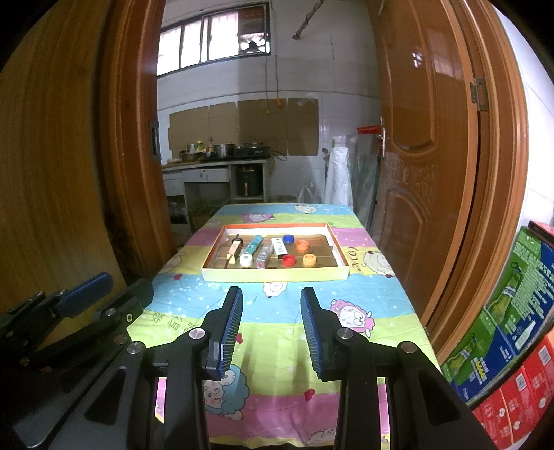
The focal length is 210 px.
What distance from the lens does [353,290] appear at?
38.3 cm

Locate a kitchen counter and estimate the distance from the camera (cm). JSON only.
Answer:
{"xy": [215, 163], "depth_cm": 182.7}

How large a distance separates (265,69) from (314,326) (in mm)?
2601

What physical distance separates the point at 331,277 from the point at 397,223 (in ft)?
2.406

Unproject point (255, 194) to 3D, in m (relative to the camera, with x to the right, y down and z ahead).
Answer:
(-0.166, -0.417, 2.041)

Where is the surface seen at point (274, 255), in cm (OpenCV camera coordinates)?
(0.3, 4.4, 50.5)

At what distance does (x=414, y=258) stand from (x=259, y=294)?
68.8 centimetres

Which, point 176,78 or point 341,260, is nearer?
point 341,260

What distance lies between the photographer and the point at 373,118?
1.954 meters

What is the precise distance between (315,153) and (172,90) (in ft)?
6.470

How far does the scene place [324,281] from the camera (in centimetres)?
41.5

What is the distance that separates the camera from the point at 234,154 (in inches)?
74.30

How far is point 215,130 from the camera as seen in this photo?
2.200 metres

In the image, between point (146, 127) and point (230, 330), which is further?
point (146, 127)

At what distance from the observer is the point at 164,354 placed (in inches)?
2.67

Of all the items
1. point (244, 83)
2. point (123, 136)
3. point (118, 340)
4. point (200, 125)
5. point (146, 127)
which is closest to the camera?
point (118, 340)

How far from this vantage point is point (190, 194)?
2.085 meters

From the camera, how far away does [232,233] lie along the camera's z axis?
2.032 ft
